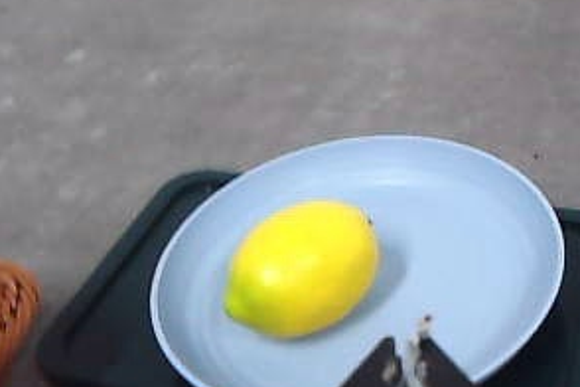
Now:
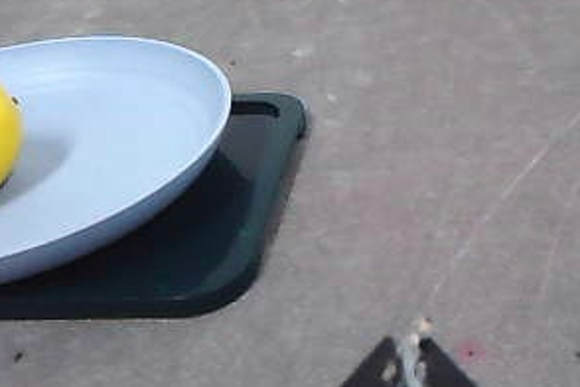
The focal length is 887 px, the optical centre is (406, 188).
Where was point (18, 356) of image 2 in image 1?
out of view
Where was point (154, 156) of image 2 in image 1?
[487, 286]
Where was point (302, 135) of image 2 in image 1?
out of view
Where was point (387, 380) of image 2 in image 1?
on the gripper
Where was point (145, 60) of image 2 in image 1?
[469, 169]
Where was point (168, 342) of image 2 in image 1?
out of view
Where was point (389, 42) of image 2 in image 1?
out of view
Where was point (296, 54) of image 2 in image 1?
out of view
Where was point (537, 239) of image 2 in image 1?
out of view
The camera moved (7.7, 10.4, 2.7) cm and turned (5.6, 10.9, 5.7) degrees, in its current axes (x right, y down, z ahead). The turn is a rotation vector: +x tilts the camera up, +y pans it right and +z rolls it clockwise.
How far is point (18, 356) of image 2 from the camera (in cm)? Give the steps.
Same point in image 1: out of view, so can't triangulate
Estimated depth ≈ 31.9 cm
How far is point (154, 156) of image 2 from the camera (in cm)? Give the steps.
Same point in image 1: (487, 286)
Lens distortion: small
Corrected for the turn = (487, 286) rotated by (-5.6, -10.9, -5.7) degrees = (332, 375)
Shift in y = 375 - 156 = 219 px
Pixels from centre = 375 - 188 = 187 px
Depth = (focal length × move down - pixels from centre × move ahead) / shift = (887 × 10.4 - 187 × 2.7) / 219 = (9224.8 - 504.9) / 219 = 8719.9 / 219 = 39.8 cm
